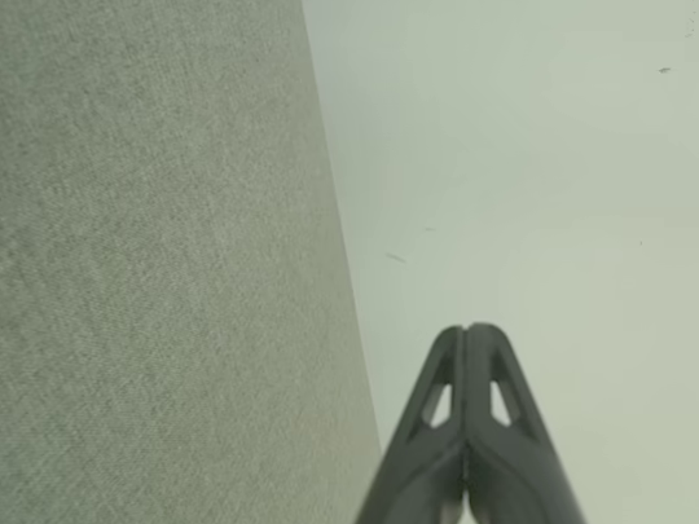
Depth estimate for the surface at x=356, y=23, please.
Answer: 52.4 cm.
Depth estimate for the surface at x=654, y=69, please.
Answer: 48.3 cm.
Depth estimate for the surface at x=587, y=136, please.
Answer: 51.7 cm.
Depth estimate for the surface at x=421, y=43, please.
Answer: 52.2 cm.
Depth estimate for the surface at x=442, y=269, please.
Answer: 59.9 cm.
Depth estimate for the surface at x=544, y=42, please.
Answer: 50.2 cm.
